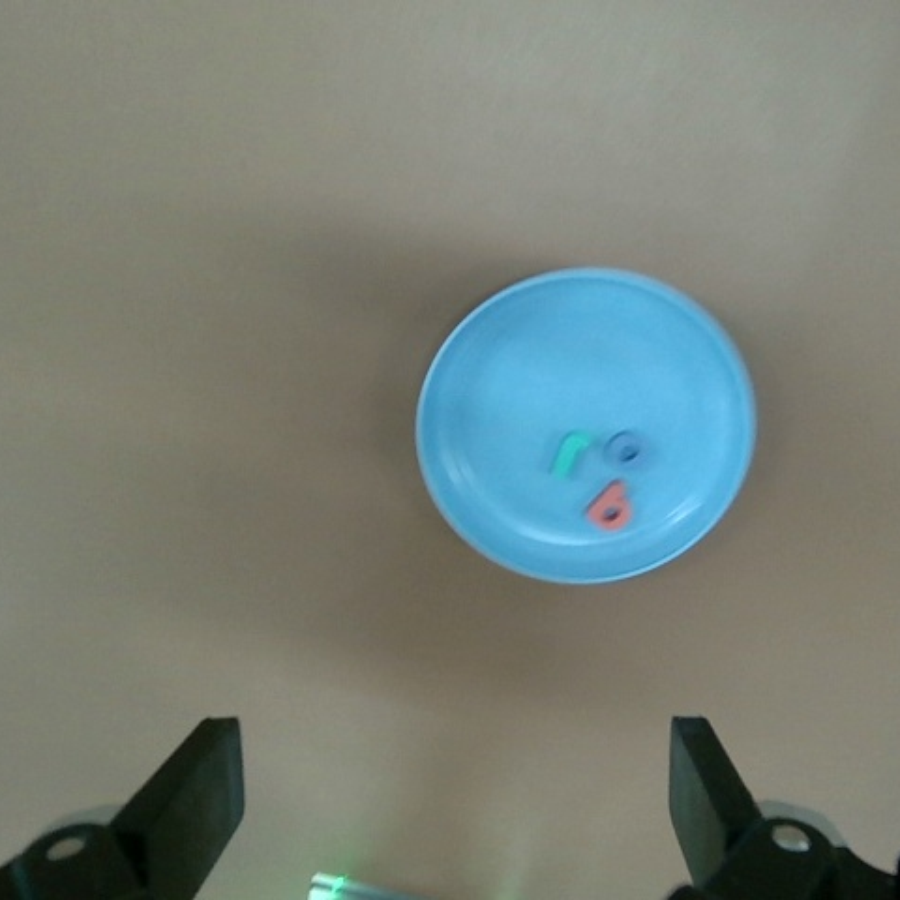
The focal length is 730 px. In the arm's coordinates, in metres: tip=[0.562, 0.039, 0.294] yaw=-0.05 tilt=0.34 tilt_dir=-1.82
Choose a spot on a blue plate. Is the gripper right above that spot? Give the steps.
Blue plate: at (584, 420)
Going straight down, the gripper lands at: (519, 357)
Error right in the picture ≈ 0.039 m
Error up in the picture ≈ -0.040 m
Picture right, in the arm's axes = (cos(yaw), sin(yaw)) = (cos(-0.05), sin(-0.05)) = (0.999, -0.050)
Picture up, in the arm's axes = (-sin(yaw), cos(yaw)) = (0.050, 0.999)
Move = error right × picture right + error up × picture up = 0.039 × (0.999, -0.050) + (-0.040) × (0.050, 0.999) = (0.037, -0.042) m
Target = tip + move = (0.562, 0.039) + (0.037, -0.042) = (0.599, -0.003) m
Length of the move = √(0.037² + (-0.042)²) = 0.056 m
Lined up (within 0.02 m)? 0.056 ≥ 0.02, so no
